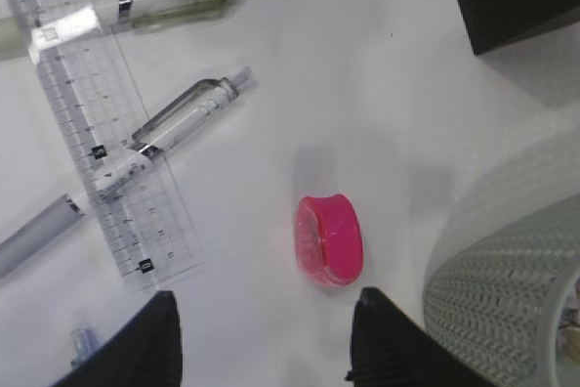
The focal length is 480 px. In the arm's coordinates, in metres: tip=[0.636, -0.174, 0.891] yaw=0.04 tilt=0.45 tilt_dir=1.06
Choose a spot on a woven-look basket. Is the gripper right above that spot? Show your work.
Woven-look basket: pixel (494, 301)
Going straight down, the gripper lands at: (208, 249)
Offset right in the image ≈ 0.097 m
Offset up in the image ≈ -0.015 m
Image right, in the arm's axes = (cos(yaw), sin(yaw)) = (cos(0.04), sin(0.04)) = (0.999, 0.040)
Image up, in the arm's axes = (-sin(yaw), cos(yaw)) = (-0.040, 0.999)
Move = offset right × image right + offset up × image up = 0.097 × (0.999, 0.040) + (-0.015) × (-0.040, 0.999) = (0.098, -0.011) m
Goal = tip + move = (0.636, -0.174) + (0.098, -0.011) = (0.734, -0.185) m
Length of the move = √(0.098² + (-0.011)²) = 0.099 m
Lined up (within 0.02 m)? 0.099 ≥ 0.02, so no
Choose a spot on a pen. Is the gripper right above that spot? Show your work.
Pen: pixel (168, 128)
Going straight down, the gripper lands at: (208, 249)
Offset right in the image ≈ -0.017 m
Offset up in the image ≈ 0.054 m
Image right, in the arm's axes = (cos(yaw), sin(yaw)) = (cos(0.04), sin(0.04)) = (0.999, 0.040)
Image up, in the arm's axes = (-sin(yaw), cos(yaw)) = (-0.040, 0.999)
Move = offset right × image right + offset up × image up = -0.017 × (0.999, 0.040) + 0.054 × (-0.040, 0.999) = (-0.019, 0.053) m
Goal = tip + move = (0.636, -0.174) + (-0.019, 0.053) = (0.617, -0.121) m
Length of the move = √((-0.019)² + 0.053²) = 0.056 m
Lined up (within 0.02 m)? 0.056 ≥ 0.02, so no
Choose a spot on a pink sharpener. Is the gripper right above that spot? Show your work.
Pink sharpener: pixel (327, 231)
Going straight down, the gripper lands at: (208, 249)
Offset right in the image ≈ 0.044 m
Offset up in the image ≈ 0.010 m
Image right, in the arm's axes = (cos(yaw), sin(yaw)) = (cos(0.04), sin(0.04)) = (0.999, 0.040)
Image up, in the arm's axes = (-sin(yaw), cos(yaw)) = (-0.040, 0.999)
Move = offset right × image right + offset up × image up = 0.044 × (0.999, 0.040) + 0.010 × (-0.040, 0.999) = (0.044, 0.012) m
Goal = tip + move = (0.636, -0.174) + (0.044, 0.012) = (0.680, -0.162) m
Length of the move = √(0.044² + 0.012²) = 0.046 m
Lined up (within 0.02 m)? 0.046 ≥ 0.02, so no
